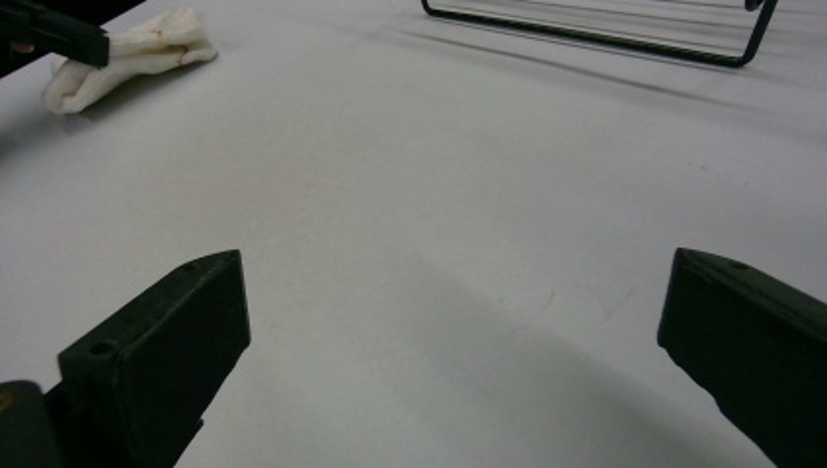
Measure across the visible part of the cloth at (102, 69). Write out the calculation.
Actual size ≈ 13.3 cm
Edges: (43, 93), (204, 29)
Size in pixels = √((204 - 43)² + (93 - 29)²) = 173 px
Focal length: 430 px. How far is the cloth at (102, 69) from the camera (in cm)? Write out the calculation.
Distance = focal length × actual size / size in pixels = 430 × 13.3 / 173 = 33.1 cm
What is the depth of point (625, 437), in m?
0.114
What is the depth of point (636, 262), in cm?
14.5
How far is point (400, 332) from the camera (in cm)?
15.1
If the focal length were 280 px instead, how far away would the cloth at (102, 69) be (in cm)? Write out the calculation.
Distance = focal length × actual size / size in pixels = 280 × 13.3 / 173 = 21.5 cm
